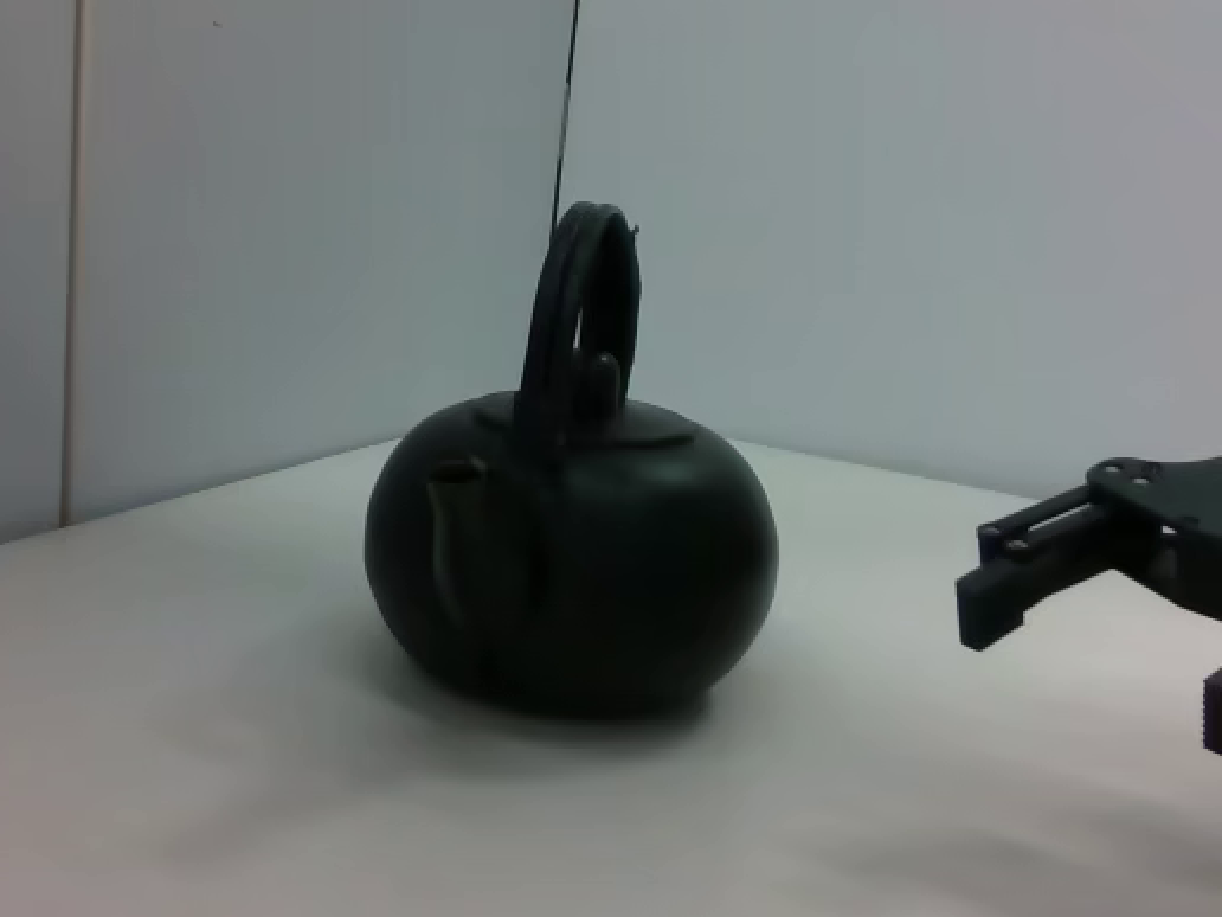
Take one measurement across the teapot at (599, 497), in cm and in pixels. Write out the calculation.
True size ≈ 11.7 cm
Edge pixels: (464, 400), (764, 616)
Size in pixels = √((764 - 464)² + (616 - 400)²) = 370 px
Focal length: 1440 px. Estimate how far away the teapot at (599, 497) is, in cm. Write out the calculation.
Depth = focal length × true size / size in pixels = 1440 × 11.7 / 370 = 45.5 cm
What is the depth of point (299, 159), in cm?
67.7
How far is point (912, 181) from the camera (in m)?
0.794
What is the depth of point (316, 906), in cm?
33.4
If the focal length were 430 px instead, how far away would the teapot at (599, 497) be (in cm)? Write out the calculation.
Depth = focal length × true size / size in pixels = 430 × 11.7 / 370 = 13.6 cm
